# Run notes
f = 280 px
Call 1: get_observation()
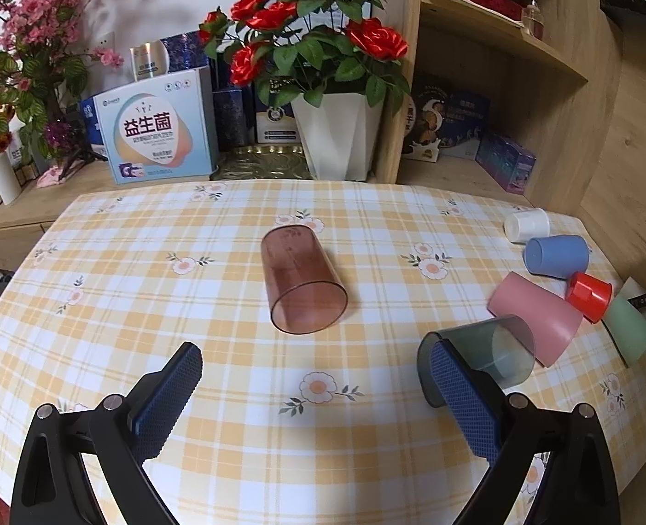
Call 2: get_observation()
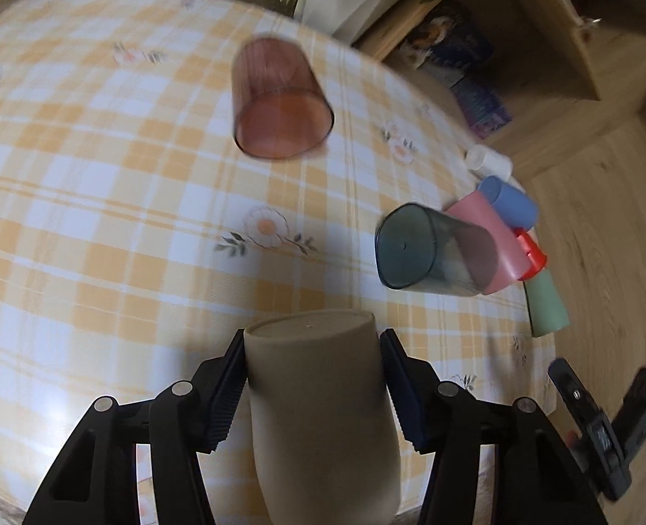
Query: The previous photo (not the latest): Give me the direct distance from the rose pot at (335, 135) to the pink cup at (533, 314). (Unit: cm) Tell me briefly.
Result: Looks like 39.1 centimetres.
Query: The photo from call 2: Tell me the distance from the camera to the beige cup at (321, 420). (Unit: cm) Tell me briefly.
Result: Around 8.2 centimetres.
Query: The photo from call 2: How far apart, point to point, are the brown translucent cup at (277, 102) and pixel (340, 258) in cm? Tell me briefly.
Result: About 11.8 centimetres, straight-line.
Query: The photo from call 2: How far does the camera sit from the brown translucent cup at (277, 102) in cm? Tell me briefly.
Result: Somewhere near 15.1 centimetres.
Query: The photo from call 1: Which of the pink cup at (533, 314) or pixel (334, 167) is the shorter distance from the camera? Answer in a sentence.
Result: The pink cup at (533, 314) sits closer.
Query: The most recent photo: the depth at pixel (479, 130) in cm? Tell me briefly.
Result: Somewhere near 59.4 centimetres.
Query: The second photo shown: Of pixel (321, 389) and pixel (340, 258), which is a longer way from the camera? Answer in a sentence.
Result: That would be pixel (340, 258).
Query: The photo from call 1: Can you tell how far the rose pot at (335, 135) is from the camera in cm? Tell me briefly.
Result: 44.0 centimetres, roughly.
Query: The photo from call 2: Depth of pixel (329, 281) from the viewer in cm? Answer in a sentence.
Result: I'd estimate 19.8 centimetres.
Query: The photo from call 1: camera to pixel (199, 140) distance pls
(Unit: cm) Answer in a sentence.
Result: The depth is 50.4 centimetres.
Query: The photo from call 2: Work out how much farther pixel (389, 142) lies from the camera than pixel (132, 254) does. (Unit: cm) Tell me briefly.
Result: 16.8 centimetres.
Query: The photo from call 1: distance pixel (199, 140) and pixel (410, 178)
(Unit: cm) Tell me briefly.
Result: Looks like 45.4 centimetres.
